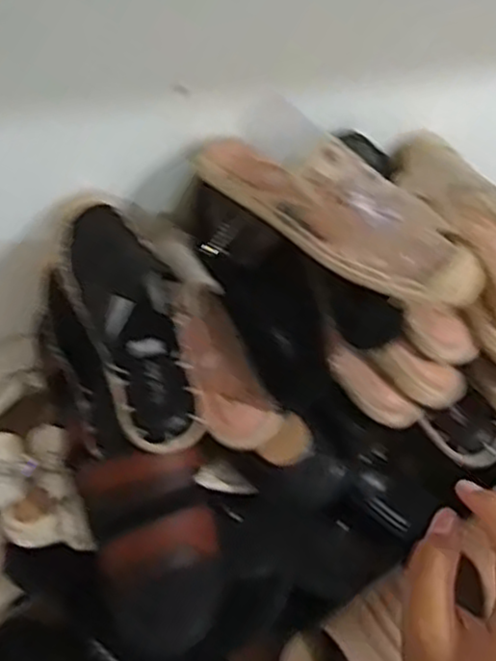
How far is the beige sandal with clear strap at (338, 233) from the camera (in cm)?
61.9
